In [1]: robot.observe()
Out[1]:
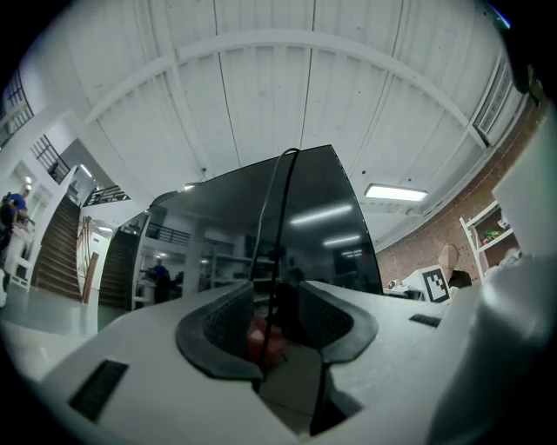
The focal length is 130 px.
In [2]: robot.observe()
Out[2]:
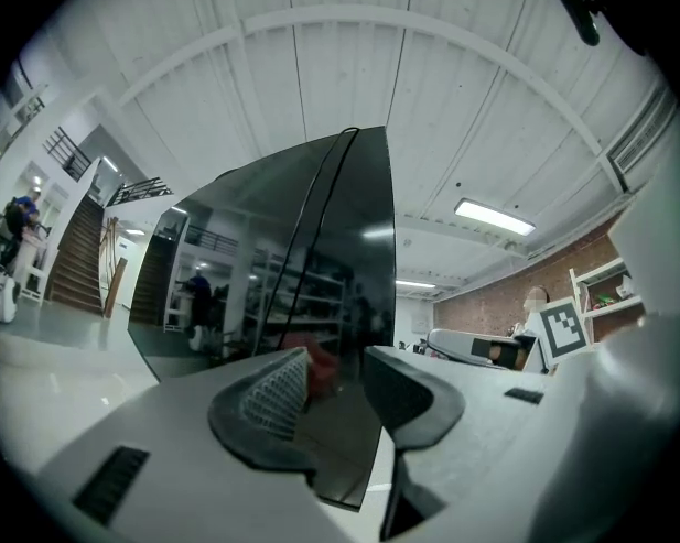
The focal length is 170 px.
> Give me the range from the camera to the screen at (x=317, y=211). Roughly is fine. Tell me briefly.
About 27 cm from the camera.
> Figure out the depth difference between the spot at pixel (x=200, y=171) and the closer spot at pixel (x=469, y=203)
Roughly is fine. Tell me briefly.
Just about 33 cm.
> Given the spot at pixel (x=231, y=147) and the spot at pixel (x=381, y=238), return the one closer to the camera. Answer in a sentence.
The spot at pixel (x=381, y=238) is in front.
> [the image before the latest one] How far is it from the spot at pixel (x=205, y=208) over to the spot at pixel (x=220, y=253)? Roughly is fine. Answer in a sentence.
I'd say 11 cm.
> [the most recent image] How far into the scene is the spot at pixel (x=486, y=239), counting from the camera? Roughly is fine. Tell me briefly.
Approximately 219 cm.
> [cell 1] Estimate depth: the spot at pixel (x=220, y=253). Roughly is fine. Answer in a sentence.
It's roughly 18 cm from the lens.
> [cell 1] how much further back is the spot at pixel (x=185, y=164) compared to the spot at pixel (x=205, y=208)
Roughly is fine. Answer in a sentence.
My estimate is 124 cm.
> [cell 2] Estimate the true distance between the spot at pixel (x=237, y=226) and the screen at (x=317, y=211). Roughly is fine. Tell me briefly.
Roughly 20 cm in a straight line.
